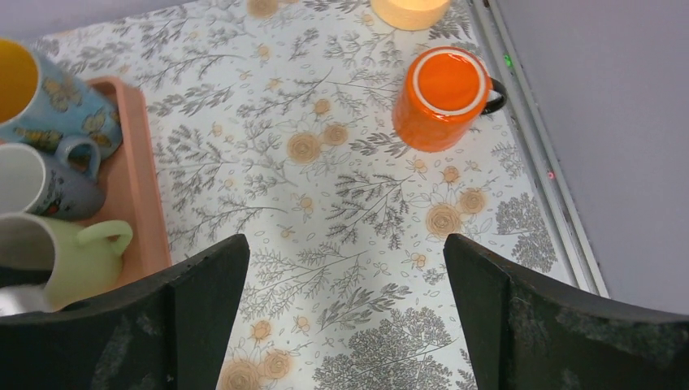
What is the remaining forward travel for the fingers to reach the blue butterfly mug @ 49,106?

17.2 cm

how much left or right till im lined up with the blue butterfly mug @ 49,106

25.7 cm to the left

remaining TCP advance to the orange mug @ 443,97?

20.9 cm

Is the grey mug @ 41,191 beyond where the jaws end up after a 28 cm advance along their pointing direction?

No

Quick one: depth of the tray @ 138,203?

36.8 cm

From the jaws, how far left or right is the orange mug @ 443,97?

9.2 cm to the right

